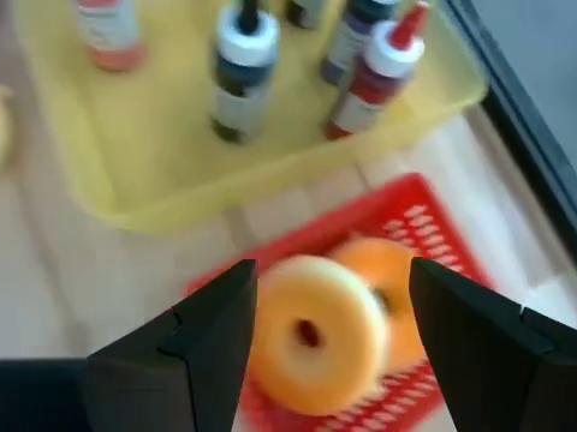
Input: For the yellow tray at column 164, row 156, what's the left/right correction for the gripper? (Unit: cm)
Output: left by 10.6 centimetres
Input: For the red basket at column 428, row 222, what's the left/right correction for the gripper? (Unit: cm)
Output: right by 6.4 centimetres
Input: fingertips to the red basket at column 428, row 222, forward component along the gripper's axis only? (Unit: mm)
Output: 127 millimetres
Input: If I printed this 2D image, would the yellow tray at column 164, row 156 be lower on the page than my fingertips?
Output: no
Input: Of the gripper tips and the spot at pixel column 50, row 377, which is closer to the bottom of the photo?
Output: the spot at pixel column 50, row 377
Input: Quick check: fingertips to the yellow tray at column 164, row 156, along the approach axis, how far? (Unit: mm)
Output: 159 millimetres
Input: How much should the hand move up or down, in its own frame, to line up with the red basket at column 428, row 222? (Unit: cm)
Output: down by 3.5 centimetres
